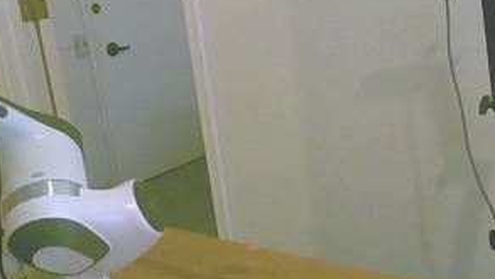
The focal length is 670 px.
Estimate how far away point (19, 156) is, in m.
0.730
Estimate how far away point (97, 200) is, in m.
0.726
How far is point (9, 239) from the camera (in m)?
0.693
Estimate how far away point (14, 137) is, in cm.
73.4
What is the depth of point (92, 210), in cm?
71.6
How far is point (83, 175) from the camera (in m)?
0.753
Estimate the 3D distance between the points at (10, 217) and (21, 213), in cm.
1.5
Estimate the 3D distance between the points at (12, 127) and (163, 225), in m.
0.199
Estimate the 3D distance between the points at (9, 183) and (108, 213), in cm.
11.1
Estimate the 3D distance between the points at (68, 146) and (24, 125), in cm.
5.2
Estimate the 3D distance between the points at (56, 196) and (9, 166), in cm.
7.4
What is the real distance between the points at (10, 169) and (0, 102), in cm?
7.5
